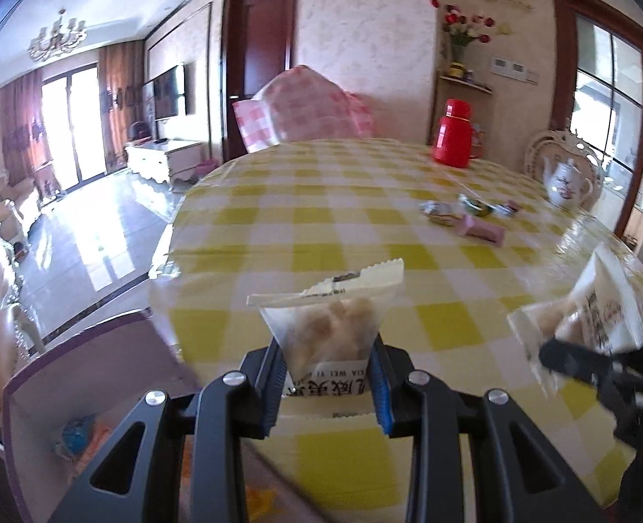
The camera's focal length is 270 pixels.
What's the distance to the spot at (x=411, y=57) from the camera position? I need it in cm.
About 110.4 cm

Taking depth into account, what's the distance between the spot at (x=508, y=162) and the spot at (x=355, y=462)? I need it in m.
About 1.805 m

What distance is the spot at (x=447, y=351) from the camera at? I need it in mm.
About 200 mm

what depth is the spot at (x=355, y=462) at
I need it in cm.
About 13.0 cm

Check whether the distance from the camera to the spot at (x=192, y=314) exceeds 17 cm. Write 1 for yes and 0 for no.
1

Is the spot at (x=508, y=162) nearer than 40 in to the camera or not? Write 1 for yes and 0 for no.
0

